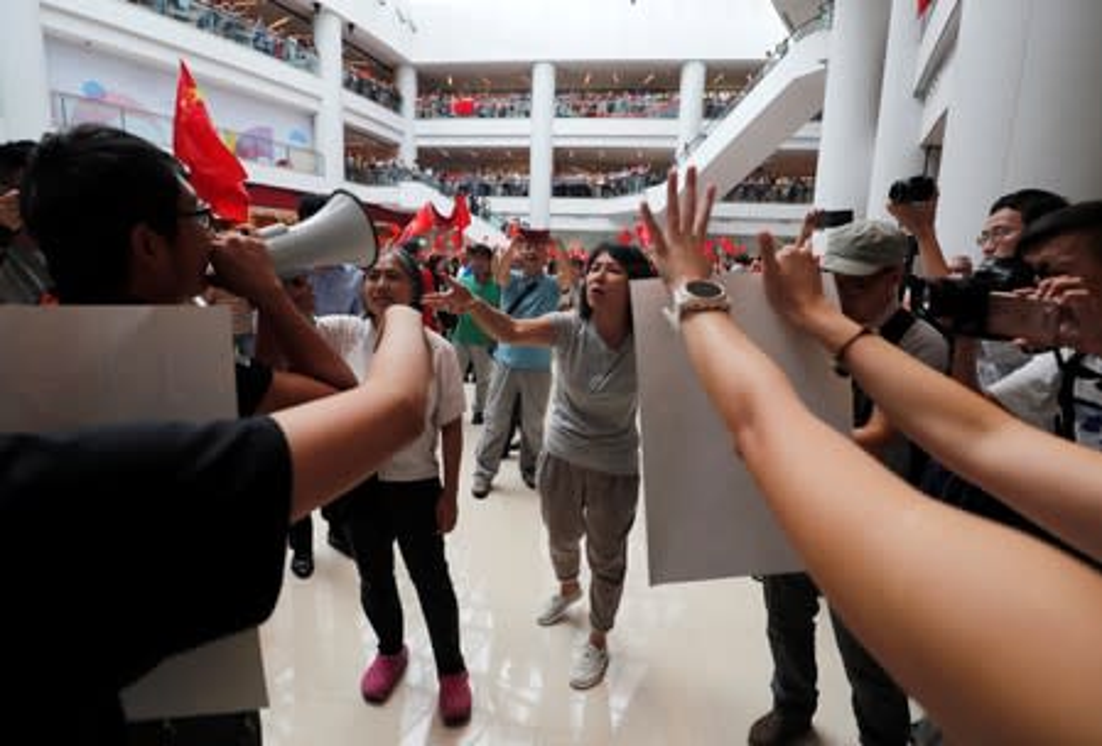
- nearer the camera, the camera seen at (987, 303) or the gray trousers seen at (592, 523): The camera
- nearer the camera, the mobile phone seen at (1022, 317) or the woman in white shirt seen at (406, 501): The mobile phone
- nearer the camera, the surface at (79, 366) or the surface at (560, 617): The surface at (79, 366)
